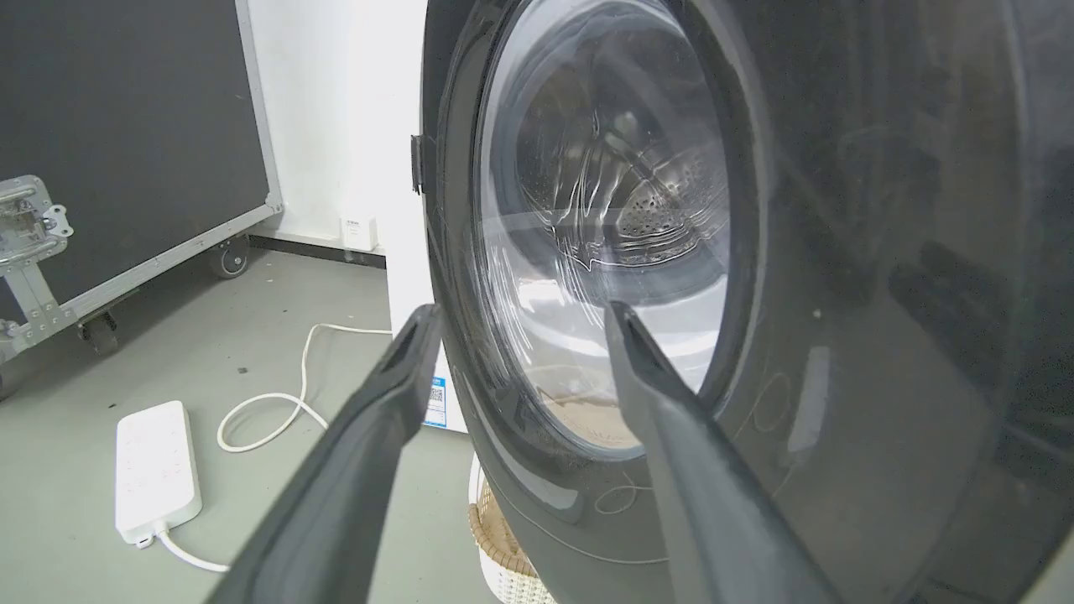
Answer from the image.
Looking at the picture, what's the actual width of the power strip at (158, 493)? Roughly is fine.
11 centimetres

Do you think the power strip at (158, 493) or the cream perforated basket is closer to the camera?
the cream perforated basket

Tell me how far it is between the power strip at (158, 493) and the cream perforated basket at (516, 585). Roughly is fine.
52 centimetres

